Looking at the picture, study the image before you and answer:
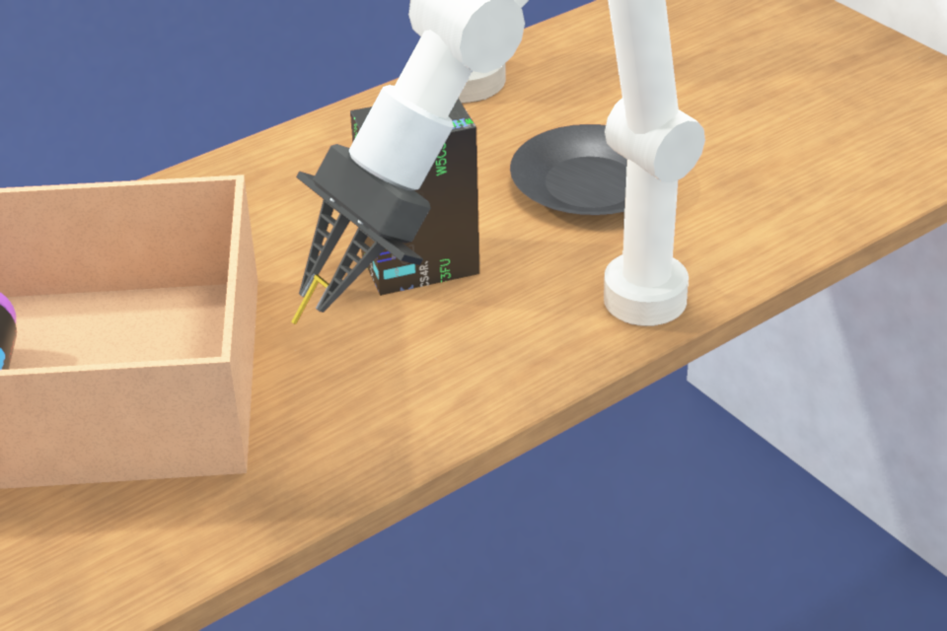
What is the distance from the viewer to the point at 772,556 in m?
2.22

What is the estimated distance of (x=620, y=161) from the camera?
1.65m

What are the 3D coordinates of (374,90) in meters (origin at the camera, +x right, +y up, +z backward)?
(-0.110, 0.251, -1.784)

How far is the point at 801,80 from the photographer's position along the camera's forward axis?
1781 millimetres

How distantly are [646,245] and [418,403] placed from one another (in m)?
0.24

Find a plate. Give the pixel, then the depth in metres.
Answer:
[572,171], 1.643 metres

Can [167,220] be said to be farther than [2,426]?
Yes

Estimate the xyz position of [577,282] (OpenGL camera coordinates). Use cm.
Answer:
(9.8, 3.1, -150.4)

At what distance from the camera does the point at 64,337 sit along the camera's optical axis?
1.45m

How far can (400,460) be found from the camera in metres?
1.32

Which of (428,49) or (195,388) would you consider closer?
(428,49)

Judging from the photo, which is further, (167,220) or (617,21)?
(167,220)

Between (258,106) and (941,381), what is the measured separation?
1604 millimetres

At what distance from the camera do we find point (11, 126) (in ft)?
10.28

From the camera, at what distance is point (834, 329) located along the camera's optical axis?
85.40 inches

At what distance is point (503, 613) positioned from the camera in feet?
7.04

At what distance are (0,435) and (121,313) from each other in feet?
0.77

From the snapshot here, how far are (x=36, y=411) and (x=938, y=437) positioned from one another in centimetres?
126.0
